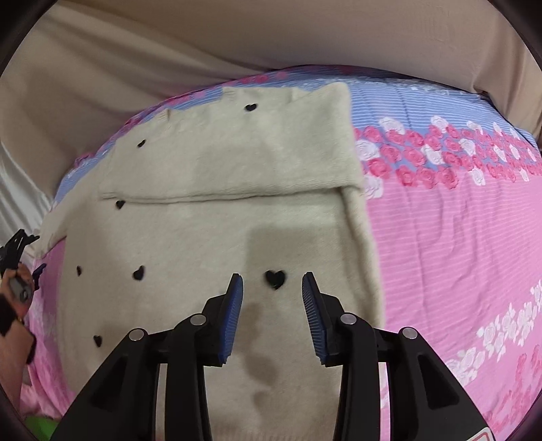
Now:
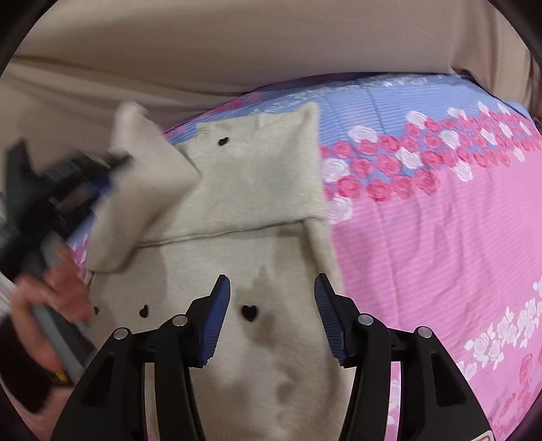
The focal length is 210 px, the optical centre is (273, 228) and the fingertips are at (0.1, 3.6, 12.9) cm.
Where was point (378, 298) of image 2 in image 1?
[406, 276]
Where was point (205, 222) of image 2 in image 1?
[225, 182]
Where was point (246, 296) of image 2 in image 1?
[271, 262]
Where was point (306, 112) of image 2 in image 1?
[338, 92]
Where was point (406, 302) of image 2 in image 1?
[430, 283]
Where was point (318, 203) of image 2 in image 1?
[356, 173]
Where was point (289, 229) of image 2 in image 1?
[322, 197]
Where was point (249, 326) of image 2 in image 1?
[274, 295]
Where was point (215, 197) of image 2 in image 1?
[239, 158]
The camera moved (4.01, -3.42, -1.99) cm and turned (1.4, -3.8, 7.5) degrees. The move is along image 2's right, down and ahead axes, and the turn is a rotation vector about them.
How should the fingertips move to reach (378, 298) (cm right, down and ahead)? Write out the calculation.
Match in image 1: (406, 276)
Lens distortion: too large to triangulate
Depth by eye ~ 17.8 cm
Right of the camera ~ 10.3 cm
Down from the camera ~ 6.9 cm
Offset = (right, down, depth) - fingertips = (10.3, 6.9, 17.8) - (0.1, 3.6, 12.9) = (10.2, 3.3, 4.9) cm
Between the fingers? no
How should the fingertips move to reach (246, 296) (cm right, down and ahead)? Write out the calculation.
Match in image 1: (271, 262)
Lens distortion: small
With the camera's turn undone = (271, 262) rotated by (-1.4, 3.8, -7.5) degrees = (290, 266)
Shift in x = 290 - 246 = 44 px
Pixels from centre = 290 - 273 = 17 px
Depth = (focal length * move right - pixels from centre * move ahead) / shift = (210 * 4.01 - 17 * (-1.99)) / 44 = (842.1 - (-33.83)) / 44 = 875.93 / 44 = 19.9 cm
Right of the camera ~ -2.7 cm
Down from the camera ~ 6.8 cm
Offset = (right, down, depth) - fingertips = (-2.7, 6.8, 19.9) - (0.1, 3.6, 12.9) = (-2.8, 3.2, 7.0) cm
Between the fingers? no
